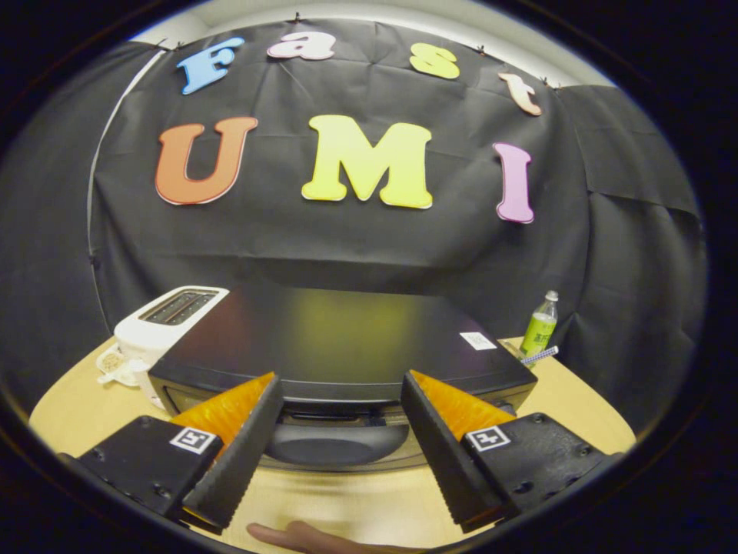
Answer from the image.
- Which is nearest the camera out of the green bottle at (540, 325) and the spot at pixel (271, 381)? Return JSON.
- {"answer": "spot at pixel (271, 381)"}
- How far is the glossy boxy toaster oven at (337, 346) located from the green bottle at (540, 325) (cm)? Return JSON.
- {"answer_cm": 42.2}
- Can you tell if the glossy boxy toaster oven at (337, 346) is more than 30 cm away from the camera? Return JSON.
- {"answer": false}
- Measure the straight-line distance from the white toaster at (164, 326) to the spot at pixel (330, 391). [cm] Return JSON.
- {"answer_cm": 24.4}
